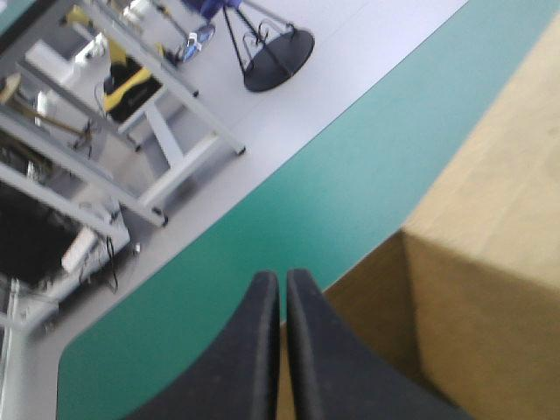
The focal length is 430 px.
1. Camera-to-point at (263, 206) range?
0.575 meters
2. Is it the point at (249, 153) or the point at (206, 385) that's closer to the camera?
the point at (206, 385)
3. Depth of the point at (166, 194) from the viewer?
2.739 meters
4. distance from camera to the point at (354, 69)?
2.417 meters
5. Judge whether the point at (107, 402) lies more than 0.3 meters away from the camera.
yes
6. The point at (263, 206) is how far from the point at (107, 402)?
0.303 meters
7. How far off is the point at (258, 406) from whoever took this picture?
0.061 meters
